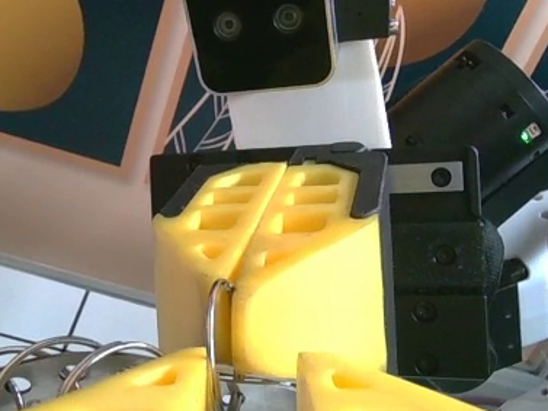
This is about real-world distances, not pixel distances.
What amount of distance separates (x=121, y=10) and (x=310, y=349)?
0.538 metres

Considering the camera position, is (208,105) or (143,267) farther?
(143,267)

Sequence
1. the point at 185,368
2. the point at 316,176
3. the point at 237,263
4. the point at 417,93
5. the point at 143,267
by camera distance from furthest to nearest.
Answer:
the point at 143,267, the point at 417,93, the point at 316,176, the point at 237,263, the point at 185,368

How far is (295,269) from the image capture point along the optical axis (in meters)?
0.105

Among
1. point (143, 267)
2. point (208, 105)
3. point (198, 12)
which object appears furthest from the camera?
point (143, 267)

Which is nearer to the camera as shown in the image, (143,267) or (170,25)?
(170,25)

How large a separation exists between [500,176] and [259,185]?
0.450 feet

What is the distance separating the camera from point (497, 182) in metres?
0.242

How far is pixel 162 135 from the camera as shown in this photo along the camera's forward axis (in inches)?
25.10

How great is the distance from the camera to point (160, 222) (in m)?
0.127

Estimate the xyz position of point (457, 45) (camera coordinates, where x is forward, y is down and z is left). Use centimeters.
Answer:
(60.3, -16.8, -19.2)

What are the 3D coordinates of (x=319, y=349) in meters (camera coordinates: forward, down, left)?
(0.109, 0.027, -0.008)

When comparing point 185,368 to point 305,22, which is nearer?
point 185,368

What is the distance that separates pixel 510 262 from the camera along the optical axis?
0.282m

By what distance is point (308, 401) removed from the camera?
7.8 cm

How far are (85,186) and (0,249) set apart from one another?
0.143 m

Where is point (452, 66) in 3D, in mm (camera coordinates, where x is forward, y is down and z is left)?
(246, -60, -76)

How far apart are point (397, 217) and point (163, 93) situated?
1.571ft

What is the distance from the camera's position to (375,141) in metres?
0.192

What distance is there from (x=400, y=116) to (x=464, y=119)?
27 mm

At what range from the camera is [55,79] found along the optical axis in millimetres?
600

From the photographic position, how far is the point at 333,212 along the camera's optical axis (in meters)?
0.122

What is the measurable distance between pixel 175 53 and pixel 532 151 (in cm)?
43.6
